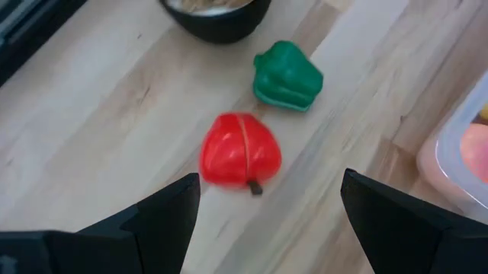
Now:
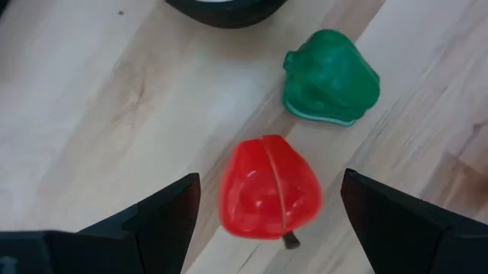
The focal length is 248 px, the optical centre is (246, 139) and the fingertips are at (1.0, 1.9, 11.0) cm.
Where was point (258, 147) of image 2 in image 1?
[233, 118]
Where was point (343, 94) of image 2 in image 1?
[295, 81]
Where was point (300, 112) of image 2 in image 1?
[266, 97]
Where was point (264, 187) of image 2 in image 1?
[234, 143]
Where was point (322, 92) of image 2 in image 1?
[280, 78]
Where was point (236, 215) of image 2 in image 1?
[212, 165]
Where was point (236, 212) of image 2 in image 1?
[212, 163]
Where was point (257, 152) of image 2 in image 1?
[231, 121]
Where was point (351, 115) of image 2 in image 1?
[304, 101]
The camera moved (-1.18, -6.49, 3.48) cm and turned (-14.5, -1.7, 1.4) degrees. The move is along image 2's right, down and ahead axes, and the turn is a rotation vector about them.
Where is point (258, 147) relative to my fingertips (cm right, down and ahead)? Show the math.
Match in image 1: (233, 118)
Lens distortion: small
With the camera's turn undone = (233, 118) rotated by (14.5, 1.7, -1.4) degrees = (239, 52)
Disparity in y = 52 - 147 = -95 px
Pixels from centre = 52 - 139 = -87 px
Depth = (focal length * move down - pixels from centre * move ahead) / disparity = (248 * (-6.49) - (-87) * 3.48) / (-95) = (-1609.52 - (-302.76)) / (-95) = -1306.76 / (-95) = 13.8 cm
Right of the camera = (x - centre x) * depth / focal length = (258 - 246) * 13.8 / 248 = 0.7 cm
Down from the camera = (y - centre y) * depth / focal length = (147 - 139) * 13.8 / 248 = 0.4 cm
From the fingertips = (right, down, depth) - fingertips = (0.7, 0.4, 13.8) - (1.0, 1.9, 11.0) = (-0.3, -1.5, 2.8) cm
Between the fingers? no
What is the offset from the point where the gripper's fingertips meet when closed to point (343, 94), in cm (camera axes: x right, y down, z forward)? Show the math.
Match in image 1: (295, 81)
Lens distortion: small
With the camera's turn undone = (295, 81) rotated by (14.5, 1.7, -1.4) degrees = (306, 7)
Disparity in y = 7 - 94 = -87 px
Pixels from centre = 7 - 139 = -132 px
Depth = (focal length * move down - pixels from centre * move ahead) / disparity = (248 * (-6.49) - (-132) * 3.48) / (-87) = (-1609.52 - (-459.36)) / (-87) = -1150.16 / (-87) = 13.2 cm
Right of the camera = (x - centre x) * depth / focal length = (343 - 246) * 13.2 / 248 = 5.2 cm
Down from the camera = (y - centre y) * depth / focal length = (94 - 139) * 13.2 / 248 = -2.4 cm
From the fingertips = (right, down, depth) - fingertips = (5.2, -2.4, 13.2) - (1.0, 1.9, 11.0) = (4.2, -4.3, 2.2) cm
Between the fingers? no
